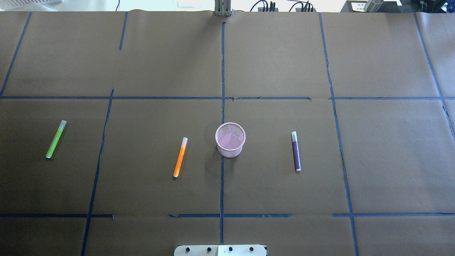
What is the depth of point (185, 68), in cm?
94.2
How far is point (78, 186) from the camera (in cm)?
78.8
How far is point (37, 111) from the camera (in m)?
0.872
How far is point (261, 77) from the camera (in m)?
0.930
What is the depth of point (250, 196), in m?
0.775
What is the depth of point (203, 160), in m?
0.818
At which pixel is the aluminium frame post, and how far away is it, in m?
(223, 8), 0.988 m
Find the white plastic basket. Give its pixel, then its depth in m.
(14, 3), 1.129 m
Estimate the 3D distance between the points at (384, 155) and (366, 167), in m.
0.077
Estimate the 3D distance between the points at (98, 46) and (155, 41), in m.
0.220
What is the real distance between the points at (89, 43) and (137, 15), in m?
0.217
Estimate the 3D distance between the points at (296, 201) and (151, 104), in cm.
59.1
